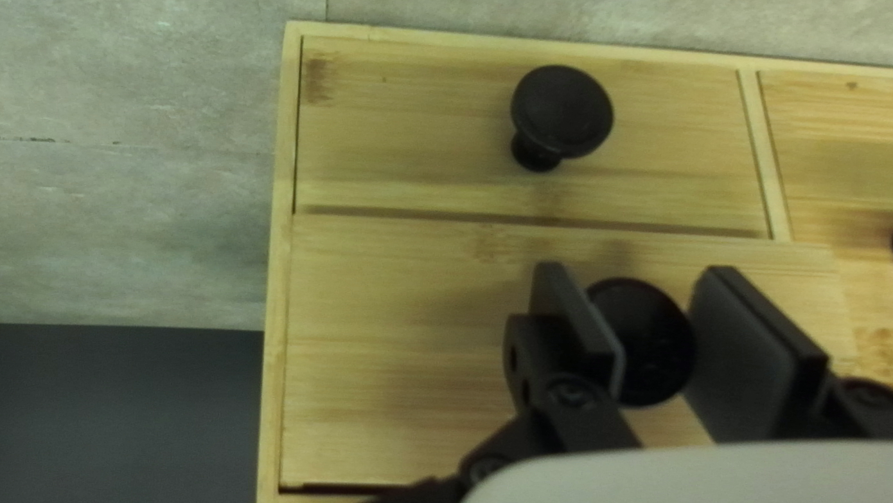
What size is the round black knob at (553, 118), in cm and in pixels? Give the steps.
Real span: about 3.0 cm
Edge pixels: (512, 118), (613, 118)
Span in pixels = 613 - 512 = 101 px
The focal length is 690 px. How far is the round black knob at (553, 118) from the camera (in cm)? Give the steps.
Depth = focal length * real span / span in pixels = 690 * 3.0 / 101 = 20.5 cm
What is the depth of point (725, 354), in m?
0.141
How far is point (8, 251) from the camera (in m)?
0.447
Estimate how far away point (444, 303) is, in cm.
18.6
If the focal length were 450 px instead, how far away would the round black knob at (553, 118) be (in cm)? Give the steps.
Depth = focal length * real span / span in pixels = 450 * 3.0 / 101 = 13.4 cm
